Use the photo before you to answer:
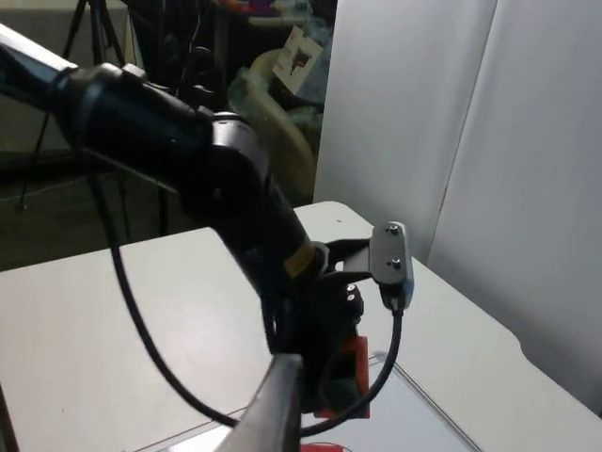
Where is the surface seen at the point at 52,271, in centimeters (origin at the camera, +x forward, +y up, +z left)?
(90.2, -4.6, 38.7)

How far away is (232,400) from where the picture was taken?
0.725 metres

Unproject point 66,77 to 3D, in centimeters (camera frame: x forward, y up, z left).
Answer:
(32.8, 9.3, 13.2)

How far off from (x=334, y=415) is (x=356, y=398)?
0.027 metres

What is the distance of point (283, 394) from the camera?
0.096m

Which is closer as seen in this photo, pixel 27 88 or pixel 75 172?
pixel 27 88

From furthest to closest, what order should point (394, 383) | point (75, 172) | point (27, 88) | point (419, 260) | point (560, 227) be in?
1. point (75, 172)
2. point (419, 260)
3. point (560, 227)
4. point (394, 383)
5. point (27, 88)

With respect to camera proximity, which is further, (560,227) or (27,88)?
(560,227)

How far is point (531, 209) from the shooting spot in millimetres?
890

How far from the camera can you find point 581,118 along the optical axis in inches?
31.16

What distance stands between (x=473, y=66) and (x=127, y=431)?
2.440 ft

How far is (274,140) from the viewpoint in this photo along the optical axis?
2111 millimetres

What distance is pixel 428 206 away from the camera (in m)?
1.086

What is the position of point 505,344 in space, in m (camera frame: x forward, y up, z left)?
(0.886, -0.156, -0.315)

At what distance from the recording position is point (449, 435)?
2.337 ft

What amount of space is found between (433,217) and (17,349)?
725 millimetres

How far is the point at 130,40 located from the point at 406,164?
1.604 m

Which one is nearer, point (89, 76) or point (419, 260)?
point (89, 76)

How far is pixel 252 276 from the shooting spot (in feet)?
1.293

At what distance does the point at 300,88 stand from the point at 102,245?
38.34 inches

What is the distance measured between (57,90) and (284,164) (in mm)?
1795

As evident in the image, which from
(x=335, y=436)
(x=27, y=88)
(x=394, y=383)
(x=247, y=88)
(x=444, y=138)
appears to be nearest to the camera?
(x=27, y=88)

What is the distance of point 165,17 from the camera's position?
2.330m
